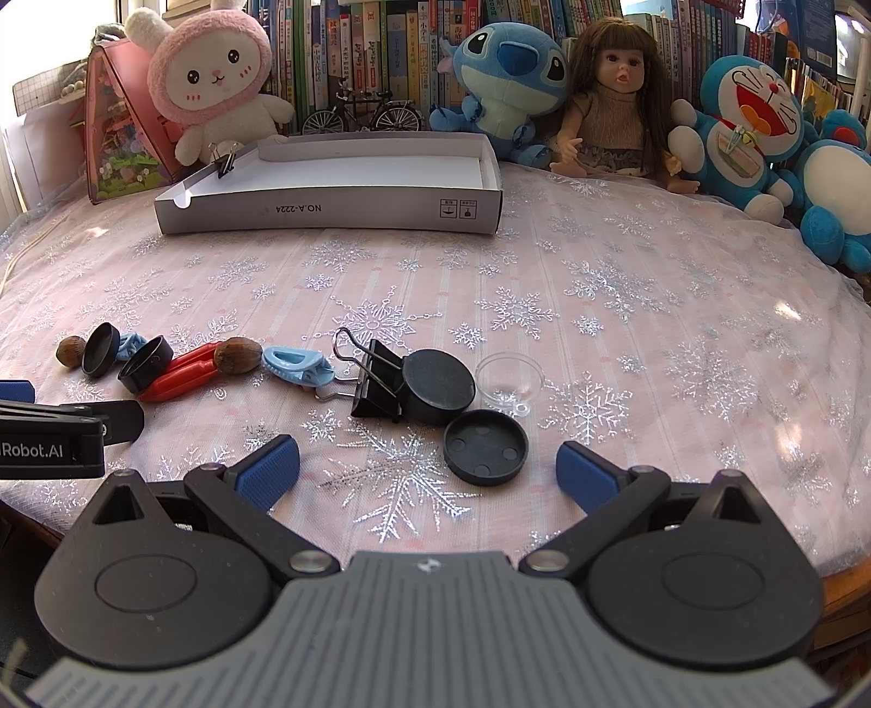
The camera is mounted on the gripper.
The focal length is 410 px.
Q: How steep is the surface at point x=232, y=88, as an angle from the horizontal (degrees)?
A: 65
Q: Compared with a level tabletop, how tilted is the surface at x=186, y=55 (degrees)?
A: 87
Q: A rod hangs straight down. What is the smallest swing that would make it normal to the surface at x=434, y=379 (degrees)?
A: 20
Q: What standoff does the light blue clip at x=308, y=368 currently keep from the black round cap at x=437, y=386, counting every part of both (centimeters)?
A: 3.2
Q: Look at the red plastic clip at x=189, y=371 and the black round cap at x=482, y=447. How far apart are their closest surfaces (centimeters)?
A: 11.1
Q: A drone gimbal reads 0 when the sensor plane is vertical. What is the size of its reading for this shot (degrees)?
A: 43
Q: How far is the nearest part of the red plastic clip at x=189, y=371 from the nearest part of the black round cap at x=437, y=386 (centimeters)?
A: 9.0
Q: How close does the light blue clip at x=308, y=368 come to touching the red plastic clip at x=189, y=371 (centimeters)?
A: 2.4
